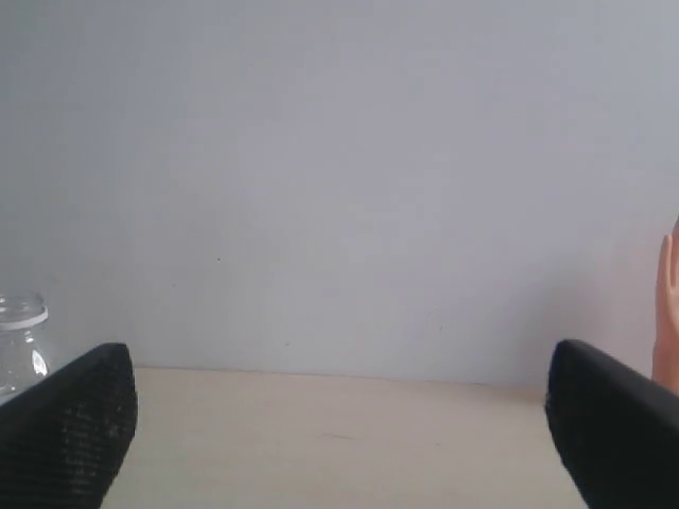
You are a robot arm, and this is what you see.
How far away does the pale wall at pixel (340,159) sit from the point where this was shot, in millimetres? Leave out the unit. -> 670
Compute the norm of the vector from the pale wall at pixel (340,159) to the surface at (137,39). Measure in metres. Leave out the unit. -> 0.288
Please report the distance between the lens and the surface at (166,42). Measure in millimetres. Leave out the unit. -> 646
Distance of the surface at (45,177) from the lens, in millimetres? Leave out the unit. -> 707
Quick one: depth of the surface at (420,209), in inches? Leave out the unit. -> 26.6
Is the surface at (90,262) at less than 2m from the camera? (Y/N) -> Y.
